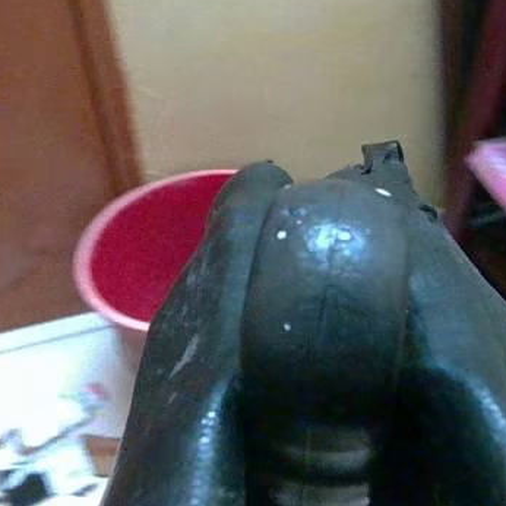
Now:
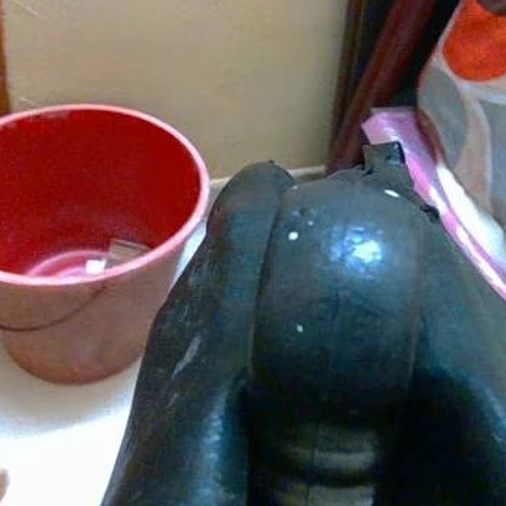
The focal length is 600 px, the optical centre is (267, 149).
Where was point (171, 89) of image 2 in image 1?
[283, 149]
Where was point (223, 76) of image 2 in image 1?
[329, 131]
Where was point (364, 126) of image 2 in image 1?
[469, 159]
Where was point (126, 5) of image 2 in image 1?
[233, 77]
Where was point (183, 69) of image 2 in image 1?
[291, 129]
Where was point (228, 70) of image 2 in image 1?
[333, 125]
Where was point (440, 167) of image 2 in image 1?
out of view
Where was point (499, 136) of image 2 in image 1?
out of view
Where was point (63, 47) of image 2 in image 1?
[183, 122]
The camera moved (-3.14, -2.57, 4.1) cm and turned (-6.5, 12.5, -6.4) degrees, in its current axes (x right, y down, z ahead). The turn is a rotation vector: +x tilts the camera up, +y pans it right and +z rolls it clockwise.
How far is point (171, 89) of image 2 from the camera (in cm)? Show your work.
Match in image 1: (283, 149)
Lens distortion: small
Without the rotation = (283, 149) rotated by (6.5, -12.5, 6.4) degrees = (154, 74)
Shift in x = 154 - 171 = -17 px
Pixels from centre = 154 - 267 = -113 px
Depth = (focal length * move right - pixels from centre * move ahead) / shift = (600 * (-3.14) - (-113) * 4.1) / (-17) = (-1884 - (-463.3)) / (-17) = -1420.7 / (-17) = 83.6 cm
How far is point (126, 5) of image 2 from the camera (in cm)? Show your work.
Match in image 1: (233, 77)
Lens distortion: small
Without the rotation = (233, 77) rotated by (6.5, -12.5, 6.4) degrees = (109, -9)
Shift in x = 109 - 126 = -17 px
Pixels from centre = 109 - 267 = -158 px
Depth = (focal length * move right - pixels from centre * move ahead) / shift = (600 * (-3.14) - (-158) * 4.1) / (-17) = (-1884 - (-647.8)) / (-17) = -1236.2 / (-17) = 72.7 cm
